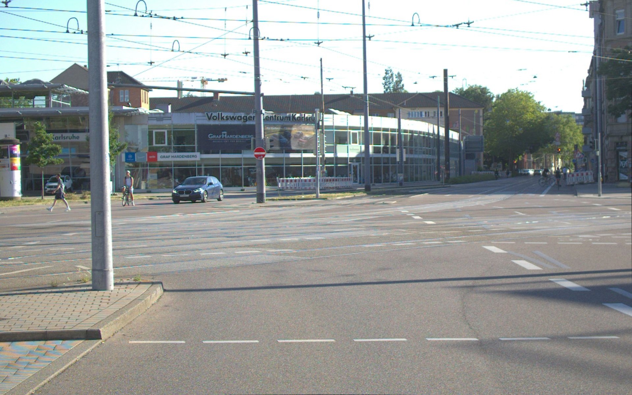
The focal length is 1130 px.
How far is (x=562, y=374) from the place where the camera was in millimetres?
9072

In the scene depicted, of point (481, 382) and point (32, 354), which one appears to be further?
point (32, 354)

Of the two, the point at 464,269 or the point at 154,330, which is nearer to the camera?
the point at 154,330

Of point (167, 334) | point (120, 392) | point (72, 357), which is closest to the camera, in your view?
point (120, 392)

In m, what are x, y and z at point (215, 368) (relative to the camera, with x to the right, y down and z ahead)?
(-0.79, 1.39, 9.03)

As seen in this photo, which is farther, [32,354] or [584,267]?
[584,267]

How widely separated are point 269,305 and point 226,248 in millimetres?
9696

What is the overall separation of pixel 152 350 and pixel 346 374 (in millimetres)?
2037

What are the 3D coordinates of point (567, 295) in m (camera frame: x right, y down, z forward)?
(3.34, 1.34, 14.81)

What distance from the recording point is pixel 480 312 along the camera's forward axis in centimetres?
1303

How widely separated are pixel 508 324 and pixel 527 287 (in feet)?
12.4

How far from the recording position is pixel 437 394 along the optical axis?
317 inches

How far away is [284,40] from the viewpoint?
32160 millimetres

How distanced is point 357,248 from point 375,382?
13.9 m

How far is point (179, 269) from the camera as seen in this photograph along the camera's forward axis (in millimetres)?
17970

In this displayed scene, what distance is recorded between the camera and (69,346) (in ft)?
32.6

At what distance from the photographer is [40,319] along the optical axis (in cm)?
1108

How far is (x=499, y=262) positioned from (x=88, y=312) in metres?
9.50

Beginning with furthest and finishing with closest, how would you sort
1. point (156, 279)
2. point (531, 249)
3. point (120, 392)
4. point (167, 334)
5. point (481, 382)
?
point (531, 249) → point (156, 279) → point (167, 334) → point (481, 382) → point (120, 392)

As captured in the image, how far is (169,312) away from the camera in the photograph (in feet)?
41.4

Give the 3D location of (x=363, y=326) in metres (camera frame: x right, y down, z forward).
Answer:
(0.52, 1.37, 11.73)

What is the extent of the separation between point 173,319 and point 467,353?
11.5 feet

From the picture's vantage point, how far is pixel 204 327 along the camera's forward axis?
11491mm
